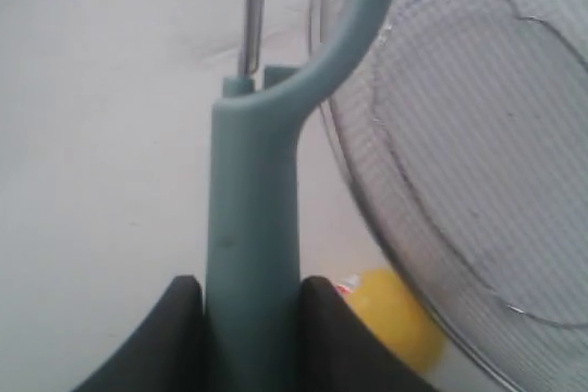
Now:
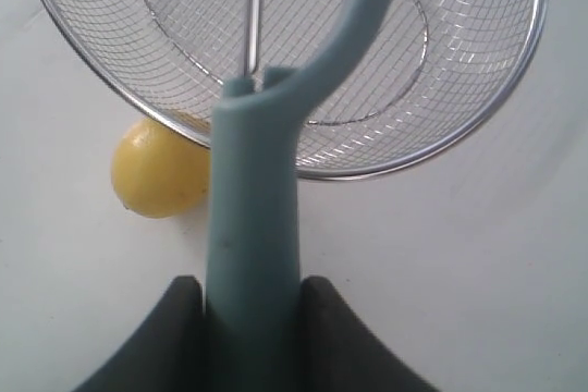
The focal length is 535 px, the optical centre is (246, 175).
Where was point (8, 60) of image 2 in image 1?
[176, 100]
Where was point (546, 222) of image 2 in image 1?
out of view
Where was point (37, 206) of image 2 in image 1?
hidden
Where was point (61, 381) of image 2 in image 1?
out of view
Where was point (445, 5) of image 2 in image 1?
out of view
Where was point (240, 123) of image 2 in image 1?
moved
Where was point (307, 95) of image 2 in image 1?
moved
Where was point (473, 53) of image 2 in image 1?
out of view
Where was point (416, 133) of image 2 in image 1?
out of view
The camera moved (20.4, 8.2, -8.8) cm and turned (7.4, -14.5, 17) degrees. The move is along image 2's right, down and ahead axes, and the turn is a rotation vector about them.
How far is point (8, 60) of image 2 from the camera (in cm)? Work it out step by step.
Match in image 1: (176, 100)
Lens distortion: small
Without the rotation = (176, 100) rotated by (-7.4, 14.5, -17) degrees = (302, 173)
Disparity in x = 302 - 8 = 294 px
Pixels from centre = 302 - 246 = 56 px
Depth = (focal length × move right - pixels from centre × move ahead) / disparity = (535 × 20.4 - 56 × (-8.8)) / 294 = (10914 - (-492.8)) / 294 = 11406.8 / 294 = 38.8 cm
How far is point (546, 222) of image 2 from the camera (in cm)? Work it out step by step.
Match in image 1: out of view, so can't triangulate
Estimated depth ≈ 28.5 cm
